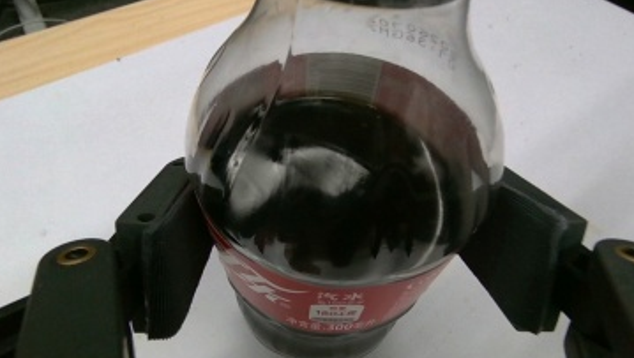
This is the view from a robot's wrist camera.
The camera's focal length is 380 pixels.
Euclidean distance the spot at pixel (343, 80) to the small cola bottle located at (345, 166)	0.015 meters
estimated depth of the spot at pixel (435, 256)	0.076 meters
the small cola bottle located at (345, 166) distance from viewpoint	0.066 meters
